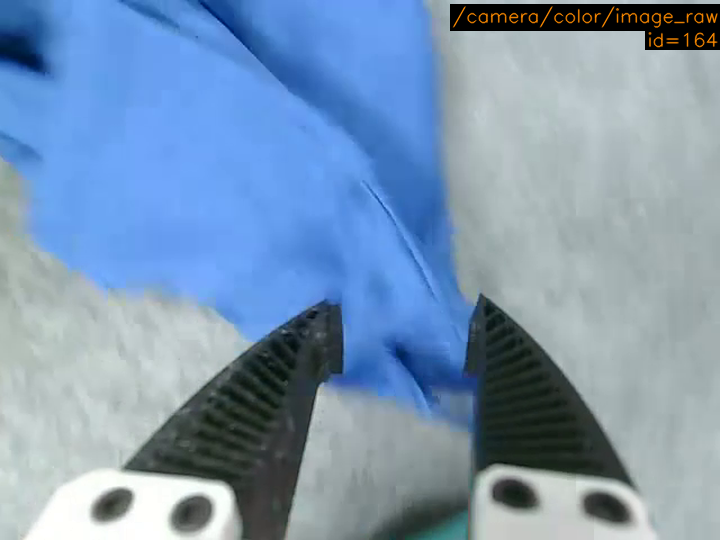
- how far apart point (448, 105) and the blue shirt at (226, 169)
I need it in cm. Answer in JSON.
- {"answer_cm": 9.6}
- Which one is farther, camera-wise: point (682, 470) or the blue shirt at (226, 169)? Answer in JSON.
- {"answer": "point (682, 470)"}
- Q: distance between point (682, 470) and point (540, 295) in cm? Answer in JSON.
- {"answer_cm": 13.3}
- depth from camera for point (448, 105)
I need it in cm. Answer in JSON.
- {"answer_cm": 21.0}
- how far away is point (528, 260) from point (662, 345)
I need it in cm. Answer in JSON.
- {"answer_cm": 8.2}
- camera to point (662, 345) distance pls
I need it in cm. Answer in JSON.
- {"answer_cm": 24.7}
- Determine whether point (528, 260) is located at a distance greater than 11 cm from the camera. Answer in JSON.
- {"answer": true}
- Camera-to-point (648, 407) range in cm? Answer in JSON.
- {"answer_cm": 25.7}
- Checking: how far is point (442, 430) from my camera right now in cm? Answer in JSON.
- {"answer_cm": 25.7}
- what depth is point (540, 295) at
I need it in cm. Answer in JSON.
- {"answer_cm": 23.7}
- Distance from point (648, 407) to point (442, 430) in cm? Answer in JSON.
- {"answer_cm": 10.3}
